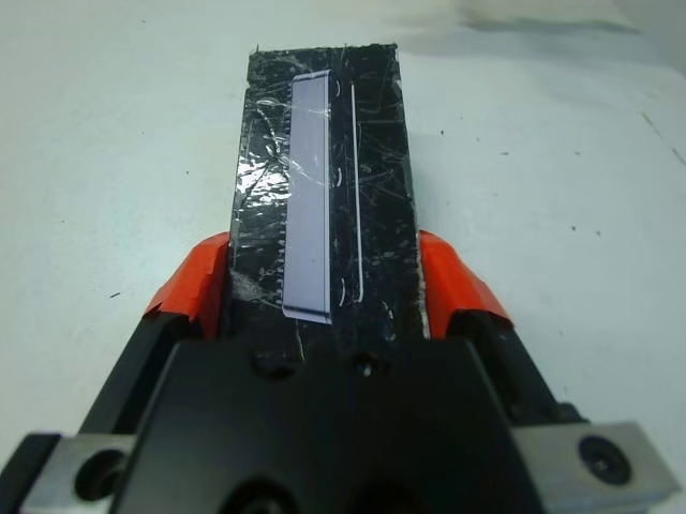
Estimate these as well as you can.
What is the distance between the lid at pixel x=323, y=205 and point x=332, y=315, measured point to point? ~0.037 m
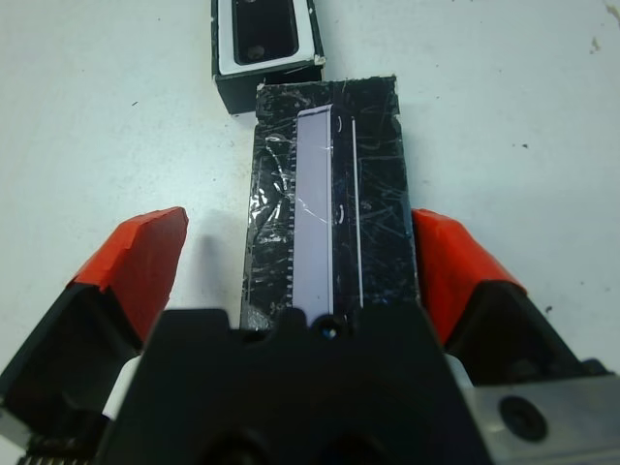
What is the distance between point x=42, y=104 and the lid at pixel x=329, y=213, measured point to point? ~0.189 m
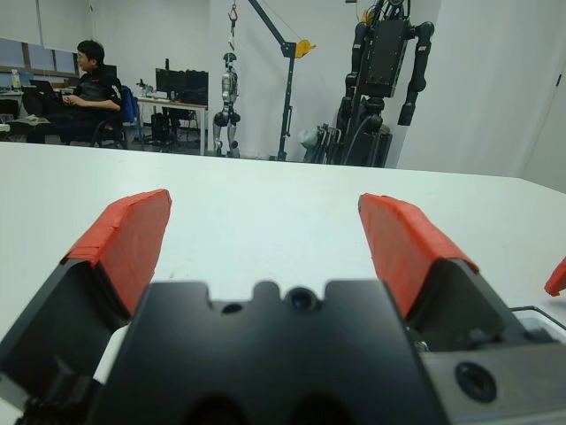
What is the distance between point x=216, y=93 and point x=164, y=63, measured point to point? ~1.144 m
